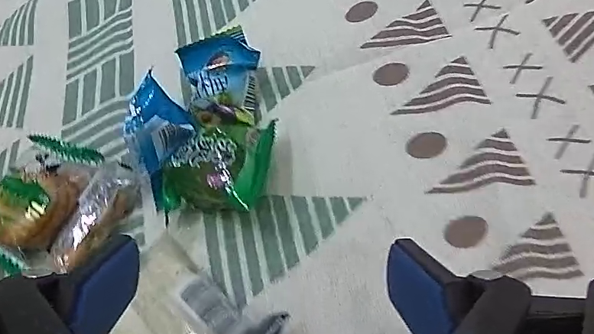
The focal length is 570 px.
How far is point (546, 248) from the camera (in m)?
0.198
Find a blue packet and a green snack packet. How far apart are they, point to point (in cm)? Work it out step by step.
Blue packet: at (218, 66), depth ≈ 28.1 cm
Green snack packet: at (222, 166), depth ≈ 23.7 cm
Gap across the image ≈ 4.5 cm
Depth gap = 28.1 − 23.7 = 4.4 cm
Total distance = √(gap across the image² + depth gap²) = √(4.5² + 4.4²) = 6.3 cm
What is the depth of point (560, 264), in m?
0.191
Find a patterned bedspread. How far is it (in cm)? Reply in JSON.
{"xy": [550, 14], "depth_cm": 26.6}
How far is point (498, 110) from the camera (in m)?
0.246
